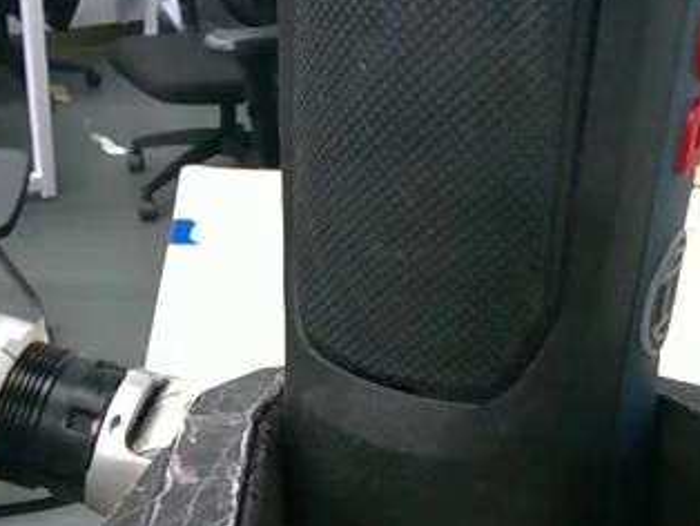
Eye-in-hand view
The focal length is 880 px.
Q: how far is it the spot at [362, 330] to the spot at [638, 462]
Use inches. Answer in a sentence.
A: The straight-line distance between the spot at [362, 330] and the spot at [638, 462] is 1.1 in.
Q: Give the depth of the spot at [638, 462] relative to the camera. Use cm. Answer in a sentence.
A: The estimated depth of the spot at [638, 462] from the camera is 7.8 cm.
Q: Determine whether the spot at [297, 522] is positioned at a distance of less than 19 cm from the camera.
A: yes
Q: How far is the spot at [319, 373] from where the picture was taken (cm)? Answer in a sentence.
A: The distance from the camera to the spot at [319, 373] is 7.6 cm.
